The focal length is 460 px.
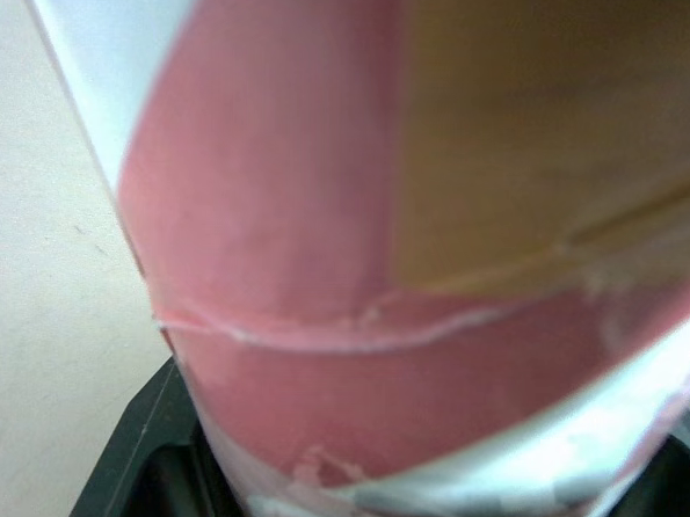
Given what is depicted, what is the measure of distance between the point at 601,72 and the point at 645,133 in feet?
0.058

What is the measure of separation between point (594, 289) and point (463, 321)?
2.6 cm

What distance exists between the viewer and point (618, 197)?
73 millimetres

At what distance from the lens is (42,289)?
0.128 meters

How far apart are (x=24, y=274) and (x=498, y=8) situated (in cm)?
13.7

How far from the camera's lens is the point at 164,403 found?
0.068 meters

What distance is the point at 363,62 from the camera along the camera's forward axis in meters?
0.052

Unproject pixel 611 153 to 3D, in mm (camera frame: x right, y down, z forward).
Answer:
(39, -15, 65)

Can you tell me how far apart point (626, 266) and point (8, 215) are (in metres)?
0.161

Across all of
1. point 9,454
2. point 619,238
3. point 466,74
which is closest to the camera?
point 466,74

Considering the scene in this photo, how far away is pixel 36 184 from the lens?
13.9cm

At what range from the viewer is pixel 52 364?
0.397 feet

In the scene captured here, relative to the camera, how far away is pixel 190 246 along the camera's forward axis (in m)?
0.068

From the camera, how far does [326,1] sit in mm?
51

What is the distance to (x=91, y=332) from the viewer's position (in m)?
0.124

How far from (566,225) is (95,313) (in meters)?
0.120

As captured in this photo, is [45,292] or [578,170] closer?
[578,170]

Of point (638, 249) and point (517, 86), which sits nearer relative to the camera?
point (517, 86)

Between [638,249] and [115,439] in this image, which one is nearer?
[115,439]

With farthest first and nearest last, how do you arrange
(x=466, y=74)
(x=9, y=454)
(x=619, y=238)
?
(x=9, y=454), (x=619, y=238), (x=466, y=74)

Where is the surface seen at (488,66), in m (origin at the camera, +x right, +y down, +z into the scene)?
(0.017, -0.023, 0.053)

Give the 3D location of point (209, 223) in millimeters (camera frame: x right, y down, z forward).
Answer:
(-19, -5, 64)
